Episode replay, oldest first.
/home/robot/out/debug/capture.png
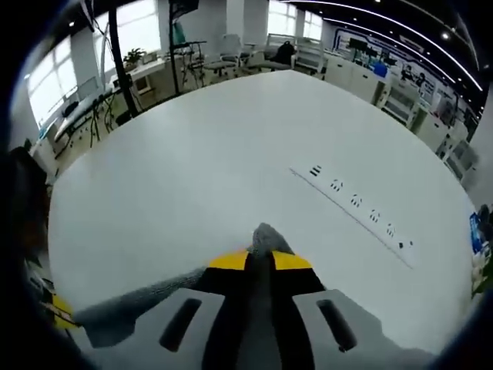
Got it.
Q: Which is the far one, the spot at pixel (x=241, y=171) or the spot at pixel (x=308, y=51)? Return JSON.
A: {"answer": "spot at pixel (x=308, y=51)"}
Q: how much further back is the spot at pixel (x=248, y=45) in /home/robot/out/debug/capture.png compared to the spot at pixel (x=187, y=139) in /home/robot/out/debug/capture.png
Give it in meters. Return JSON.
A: {"answer_m": 2.24}
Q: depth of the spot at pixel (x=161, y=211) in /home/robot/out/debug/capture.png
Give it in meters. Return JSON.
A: {"answer_m": 0.20}
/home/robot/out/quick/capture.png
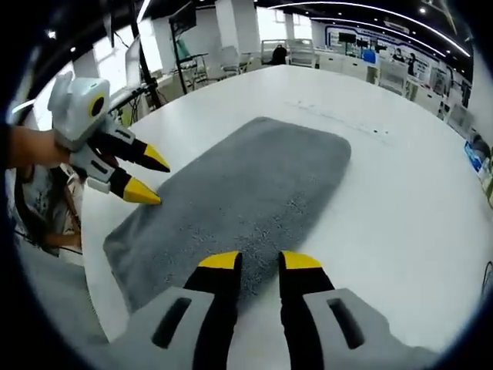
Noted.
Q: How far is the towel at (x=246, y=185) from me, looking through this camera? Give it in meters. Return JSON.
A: {"answer_m": 0.19}
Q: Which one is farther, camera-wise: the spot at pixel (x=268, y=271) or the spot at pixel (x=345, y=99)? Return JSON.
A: {"answer": "spot at pixel (x=345, y=99)"}
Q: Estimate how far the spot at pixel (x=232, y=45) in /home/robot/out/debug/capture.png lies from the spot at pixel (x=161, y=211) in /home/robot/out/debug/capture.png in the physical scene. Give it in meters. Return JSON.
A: {"answer_m": 3.40}
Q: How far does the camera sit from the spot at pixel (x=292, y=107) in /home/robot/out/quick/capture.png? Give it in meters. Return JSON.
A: {"answer_m": 0.36}
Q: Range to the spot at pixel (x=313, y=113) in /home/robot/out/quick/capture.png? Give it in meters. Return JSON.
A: {"answer_m": 0.33}
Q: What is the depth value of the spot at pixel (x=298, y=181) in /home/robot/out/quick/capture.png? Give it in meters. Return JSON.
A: {"answer_m": 0.19}
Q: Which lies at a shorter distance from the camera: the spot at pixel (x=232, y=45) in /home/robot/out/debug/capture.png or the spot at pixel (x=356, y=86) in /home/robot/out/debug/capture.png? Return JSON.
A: {"answer": "spot at pixel (x=356, y=86) in /home/robot/out/debug/capture.png"}
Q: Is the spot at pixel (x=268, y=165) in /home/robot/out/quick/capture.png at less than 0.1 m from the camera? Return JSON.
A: {"answer": false}
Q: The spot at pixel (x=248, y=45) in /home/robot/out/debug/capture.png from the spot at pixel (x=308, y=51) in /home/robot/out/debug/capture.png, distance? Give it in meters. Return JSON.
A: {"answer_m": 1.47}
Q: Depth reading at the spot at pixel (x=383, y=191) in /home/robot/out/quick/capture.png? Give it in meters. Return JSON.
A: {"answer_m": 0.17}
